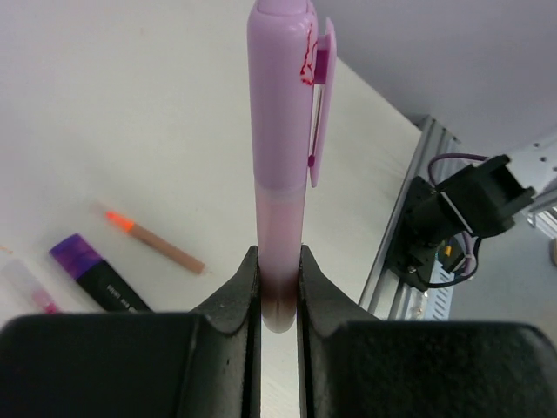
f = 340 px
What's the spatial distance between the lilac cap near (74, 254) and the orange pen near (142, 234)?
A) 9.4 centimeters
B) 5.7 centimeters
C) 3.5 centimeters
B)
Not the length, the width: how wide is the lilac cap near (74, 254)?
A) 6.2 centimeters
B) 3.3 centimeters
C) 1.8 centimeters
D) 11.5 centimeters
B)
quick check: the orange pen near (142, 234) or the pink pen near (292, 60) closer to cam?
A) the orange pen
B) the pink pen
B)
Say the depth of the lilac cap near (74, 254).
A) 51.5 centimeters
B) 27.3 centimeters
B)
